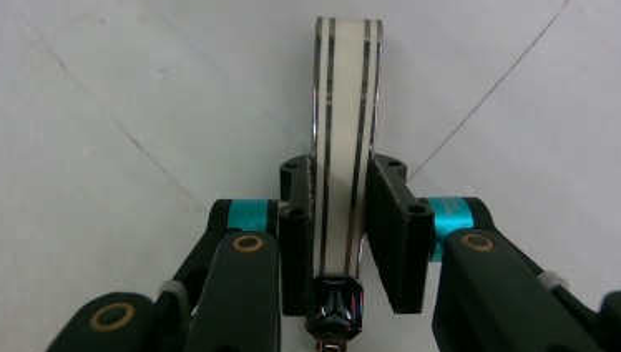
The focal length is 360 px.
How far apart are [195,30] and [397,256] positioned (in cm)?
9.7

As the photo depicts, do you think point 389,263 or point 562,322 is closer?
point 562,322

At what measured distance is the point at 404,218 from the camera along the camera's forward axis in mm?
72

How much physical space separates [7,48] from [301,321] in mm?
139

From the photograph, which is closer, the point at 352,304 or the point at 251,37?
the point at 352,304

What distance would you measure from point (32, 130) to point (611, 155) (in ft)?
0.615

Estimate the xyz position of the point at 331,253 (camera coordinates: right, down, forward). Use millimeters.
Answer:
(5, 19, 91)

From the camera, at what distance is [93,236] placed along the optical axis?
4.72 inches

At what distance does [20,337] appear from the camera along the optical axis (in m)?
0.121

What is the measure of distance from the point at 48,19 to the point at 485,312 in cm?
15.8

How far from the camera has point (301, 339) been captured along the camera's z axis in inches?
4.22

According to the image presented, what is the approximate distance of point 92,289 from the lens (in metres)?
0.119

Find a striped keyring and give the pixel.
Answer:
(347, 130)

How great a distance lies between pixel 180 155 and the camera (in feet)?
0.389

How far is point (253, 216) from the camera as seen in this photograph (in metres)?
0.083

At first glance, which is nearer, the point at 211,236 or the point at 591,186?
the point at 211,236

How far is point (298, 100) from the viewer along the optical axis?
0.116 meters

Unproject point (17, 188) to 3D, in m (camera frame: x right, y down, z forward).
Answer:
(-0.103, 0.004, 0.123)
